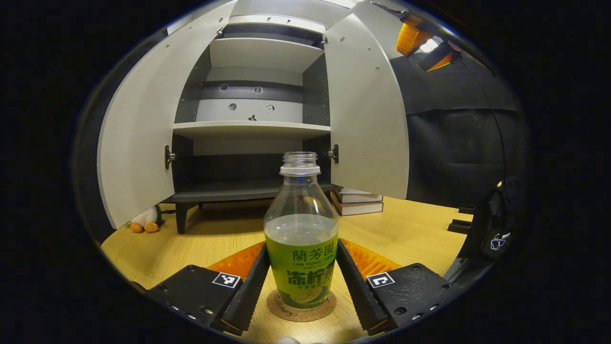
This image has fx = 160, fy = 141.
> What is the distance between the camera and the tea bottle at pixel [301, 239]?
Approx. 3.7 inches.
> distance from camera to pixel [339, 75]?
Approx. 14.4 inches.
> I want to know how far pixel [249, 258] is from the camera.
Approx. 3.9 inches.
> Depth of pixel [377, 148] from the viewer?
Approx. 11.5 inches.
> How much distance separates the camera from pixel [338, 148]?
Approx. 16.1 inches.
> Can you tell how far pixel [362, 180] is from the camera?
Approx. 13.2 inches.
